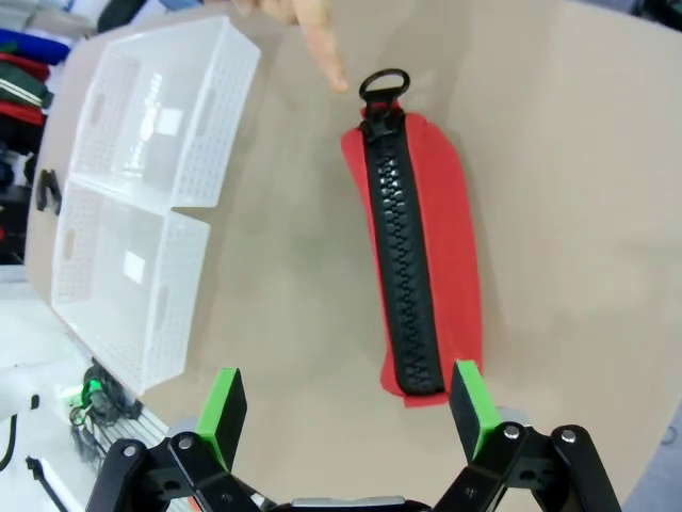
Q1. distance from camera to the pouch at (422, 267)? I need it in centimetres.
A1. It's roughly 22.7 centimetres from the lens.

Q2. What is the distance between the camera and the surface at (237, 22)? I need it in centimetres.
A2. Its depth is about 41.7 centimetres.

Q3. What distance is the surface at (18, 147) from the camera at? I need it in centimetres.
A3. It's roughly 135.3 centimetres from the lens.

